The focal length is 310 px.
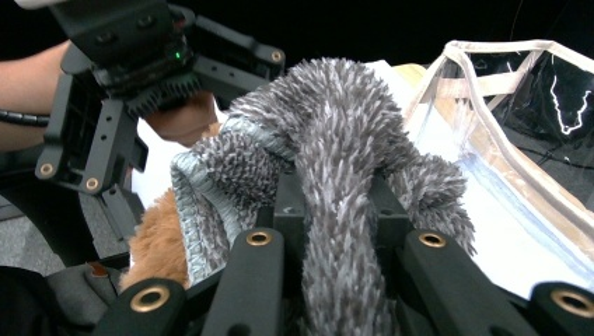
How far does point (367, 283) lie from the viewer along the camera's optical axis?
0.221ft

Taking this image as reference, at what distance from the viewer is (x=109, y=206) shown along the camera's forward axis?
152 millimetres

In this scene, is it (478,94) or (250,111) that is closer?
(250,111)

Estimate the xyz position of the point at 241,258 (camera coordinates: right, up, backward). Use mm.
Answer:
(-11, -19, -63)

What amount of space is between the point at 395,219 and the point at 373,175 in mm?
23

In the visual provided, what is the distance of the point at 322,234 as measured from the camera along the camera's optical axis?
0.243ft

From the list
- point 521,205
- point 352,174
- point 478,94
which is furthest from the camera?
point 521,205

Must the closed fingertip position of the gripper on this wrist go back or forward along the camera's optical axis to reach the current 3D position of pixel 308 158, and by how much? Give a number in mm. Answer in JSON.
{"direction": "back", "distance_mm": 24}

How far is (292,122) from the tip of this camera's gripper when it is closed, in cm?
2.6

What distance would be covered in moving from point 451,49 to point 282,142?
249 mm

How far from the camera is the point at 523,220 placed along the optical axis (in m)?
0.38

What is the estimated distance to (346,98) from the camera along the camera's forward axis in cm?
9.7

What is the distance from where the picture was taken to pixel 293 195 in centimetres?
8.5

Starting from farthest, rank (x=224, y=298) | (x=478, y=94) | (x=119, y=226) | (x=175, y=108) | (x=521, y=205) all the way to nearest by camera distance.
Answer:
(x=521, y=205) → (x=478, y=94) → (x=175, y=108) → (x=119, y=226) → (x=224, y=298)

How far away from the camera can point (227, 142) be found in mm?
102

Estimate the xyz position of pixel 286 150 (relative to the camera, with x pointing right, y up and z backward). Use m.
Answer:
(-0.004, 0.006, -0.104)

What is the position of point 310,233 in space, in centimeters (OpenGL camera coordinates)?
(0.3, -1.6, -7.6)

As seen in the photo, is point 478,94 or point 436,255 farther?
point 478,94

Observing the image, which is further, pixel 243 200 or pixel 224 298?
pixel 243 200

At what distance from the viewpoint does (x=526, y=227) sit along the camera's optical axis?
376 millimetres

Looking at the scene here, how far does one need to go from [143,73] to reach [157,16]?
3.3cm

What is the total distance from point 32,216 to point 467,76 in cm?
61.2

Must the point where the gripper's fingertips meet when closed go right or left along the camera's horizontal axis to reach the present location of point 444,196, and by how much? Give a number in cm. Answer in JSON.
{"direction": "right", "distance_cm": 3.9}

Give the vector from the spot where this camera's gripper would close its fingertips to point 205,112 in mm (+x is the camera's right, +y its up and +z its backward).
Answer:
(-71, 44, -95)

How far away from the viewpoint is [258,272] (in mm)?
59

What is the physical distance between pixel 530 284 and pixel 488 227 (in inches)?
2.89

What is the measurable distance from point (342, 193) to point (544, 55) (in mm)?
413
